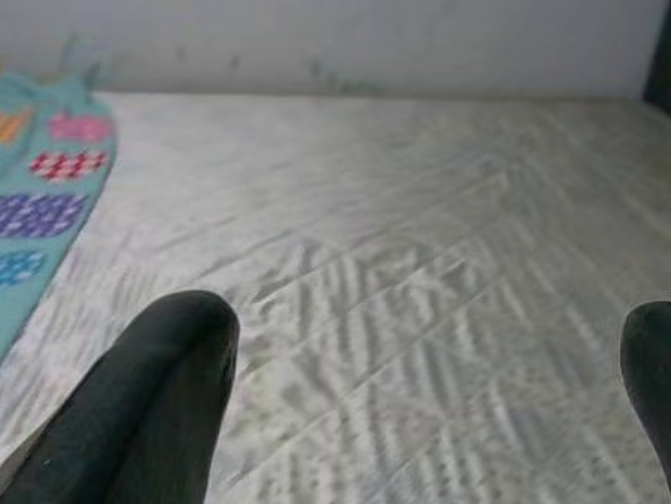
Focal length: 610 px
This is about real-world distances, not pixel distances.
Q1. What's the straight distance from the spot at (433, 394) over to the spot at (197, 454)?
A1. ~0.542 m

Q2. I want to know how far the spot at (433, 394) is from the camera.
A2. ~0.604 m

Q3. How far from the camera would you say the spot at (379, 149) is?
A3. ~1.183 m

Q4. The spot at (249, 351) is how far from the spot at (191, 340)?
A4. ~0.593 m

Q5. Estimate how far from the lens the spot at (191, 340) is.
A5. ~0.085 m

Q6. What depth does the camera see the spot at (197, 454) at?
A6. ~0.088 m

